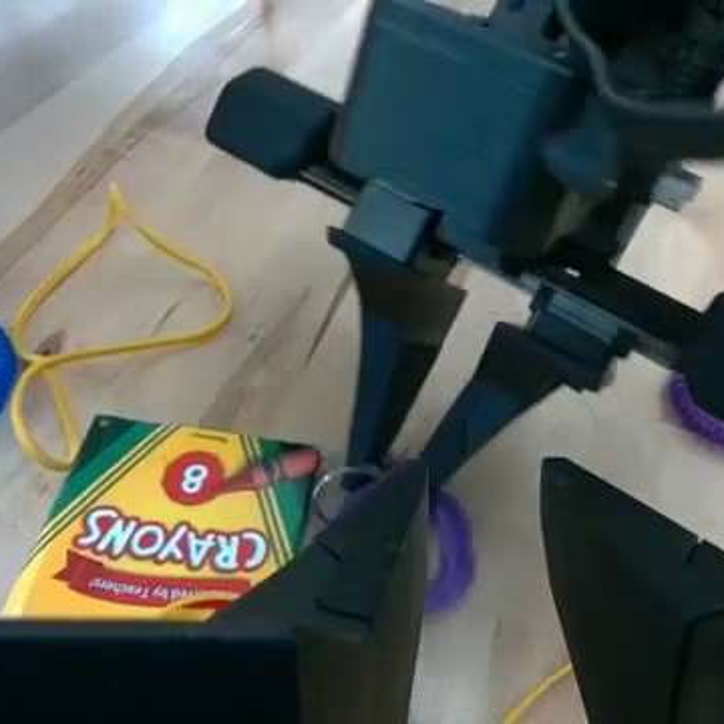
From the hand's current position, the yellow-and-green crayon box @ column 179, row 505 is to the left.
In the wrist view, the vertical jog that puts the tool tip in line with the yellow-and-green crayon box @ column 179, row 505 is 4.5 cm down.
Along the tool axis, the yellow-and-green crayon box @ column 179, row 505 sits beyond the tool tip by 6.4 cm.
